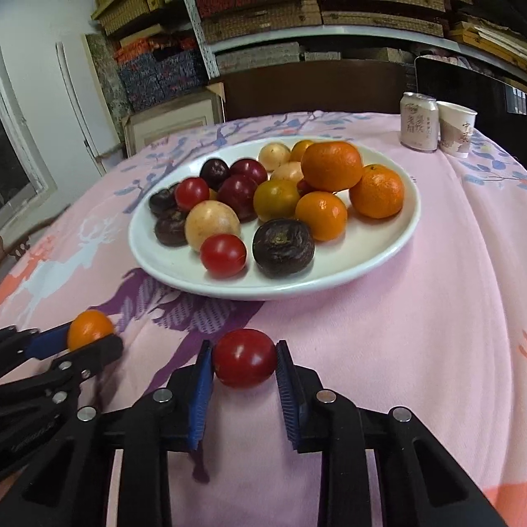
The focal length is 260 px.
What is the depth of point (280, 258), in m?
0.154
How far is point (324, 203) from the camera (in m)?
0.162
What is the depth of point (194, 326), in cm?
16.8
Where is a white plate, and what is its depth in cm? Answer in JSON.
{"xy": [367, 244], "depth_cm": 16.7}
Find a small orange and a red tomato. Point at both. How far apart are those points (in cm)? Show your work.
Small orange: at (321, 210), depth ≈ 16.2 cm
Red tomato: at (244, 355), depth ≈ 11.0 cm
Gap in the image plane ≈ 9.5 cm
Depth gap = 16.2 − 11.0 = 5.2 cm
Distance = √(gap in the image plane² + depth gap²) = √(9.5² + 5.2²) = 10.8 cm
